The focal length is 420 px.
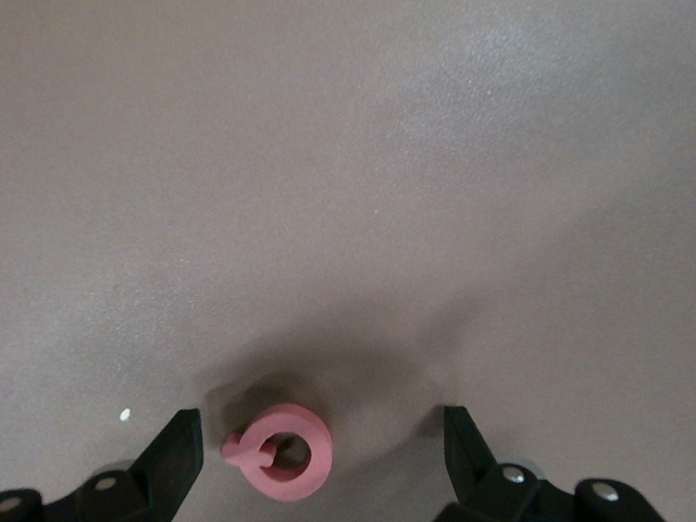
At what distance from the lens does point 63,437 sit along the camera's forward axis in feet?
0.51

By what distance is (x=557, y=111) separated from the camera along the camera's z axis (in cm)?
13.8

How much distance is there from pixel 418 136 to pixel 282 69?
51 mm

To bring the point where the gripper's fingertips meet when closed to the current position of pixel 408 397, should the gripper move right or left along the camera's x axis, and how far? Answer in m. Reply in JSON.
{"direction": "right", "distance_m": 0.031}

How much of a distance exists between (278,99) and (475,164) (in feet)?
0.23

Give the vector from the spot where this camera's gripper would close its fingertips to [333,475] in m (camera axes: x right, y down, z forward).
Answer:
(0.004, 0.019, -0.009)

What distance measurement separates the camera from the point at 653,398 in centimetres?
14.8

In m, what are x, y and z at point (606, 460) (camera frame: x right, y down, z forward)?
(0.093, 0.072, 0.151)

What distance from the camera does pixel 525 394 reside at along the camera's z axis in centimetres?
14.9

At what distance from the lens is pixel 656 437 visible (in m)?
0.15

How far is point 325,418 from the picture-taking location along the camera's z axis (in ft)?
0.50

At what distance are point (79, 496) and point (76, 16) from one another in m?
0.15

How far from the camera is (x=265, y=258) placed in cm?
14.7

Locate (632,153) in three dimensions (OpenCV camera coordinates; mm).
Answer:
(94, -36, 139)

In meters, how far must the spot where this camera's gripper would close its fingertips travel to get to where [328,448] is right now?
0.02

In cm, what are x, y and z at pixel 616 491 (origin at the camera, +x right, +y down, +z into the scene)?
(6.0, 5.1, 9.4)

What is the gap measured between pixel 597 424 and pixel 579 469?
0.02m

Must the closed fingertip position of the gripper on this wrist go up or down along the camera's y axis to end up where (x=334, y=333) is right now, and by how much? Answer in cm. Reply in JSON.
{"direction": "up", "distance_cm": 3.5}

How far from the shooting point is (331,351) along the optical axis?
0.15 meters

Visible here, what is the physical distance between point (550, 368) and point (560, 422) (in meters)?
0.02

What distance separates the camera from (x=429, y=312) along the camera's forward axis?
0.15m

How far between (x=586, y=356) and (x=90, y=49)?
0.658 feet
